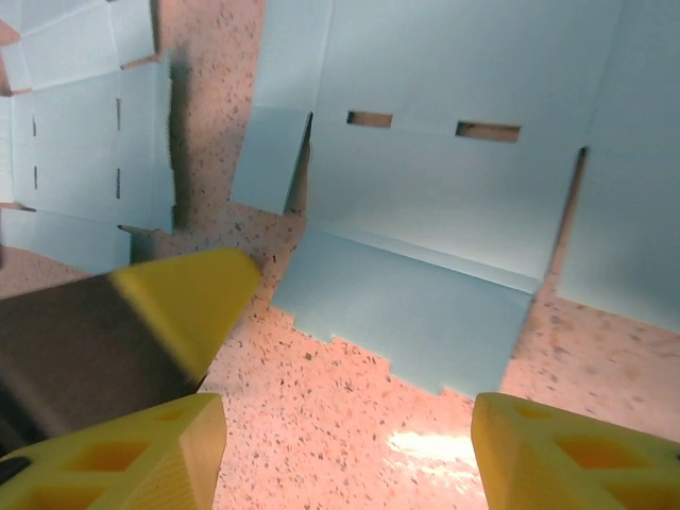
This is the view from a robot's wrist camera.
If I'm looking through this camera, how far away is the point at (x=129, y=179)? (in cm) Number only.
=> 27.0
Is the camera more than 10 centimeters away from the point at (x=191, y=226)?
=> yep
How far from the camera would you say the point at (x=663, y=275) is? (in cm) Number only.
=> 11.2
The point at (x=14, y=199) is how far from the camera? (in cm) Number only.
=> 39.6
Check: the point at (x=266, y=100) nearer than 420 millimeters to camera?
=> yep
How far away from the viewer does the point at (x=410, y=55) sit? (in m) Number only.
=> 0.150
